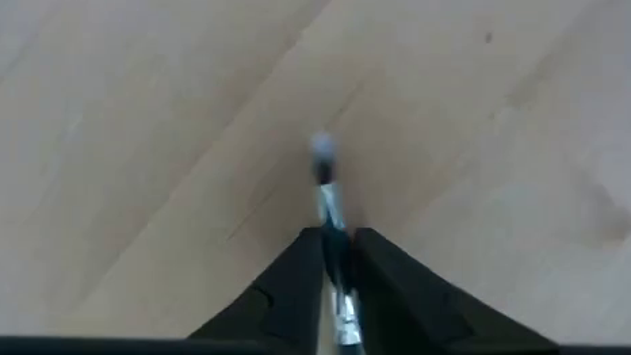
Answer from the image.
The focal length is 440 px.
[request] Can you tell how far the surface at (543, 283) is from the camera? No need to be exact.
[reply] 10 centimeters.
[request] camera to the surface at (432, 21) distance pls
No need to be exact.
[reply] 8 centimeters.
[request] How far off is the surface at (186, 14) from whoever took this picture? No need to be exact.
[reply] 8 centimeters.
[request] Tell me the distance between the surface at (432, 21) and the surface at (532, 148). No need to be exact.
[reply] 3 centimeters.
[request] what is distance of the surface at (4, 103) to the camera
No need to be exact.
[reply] 8 centimeters.
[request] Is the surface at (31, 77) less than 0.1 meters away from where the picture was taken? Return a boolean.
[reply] True
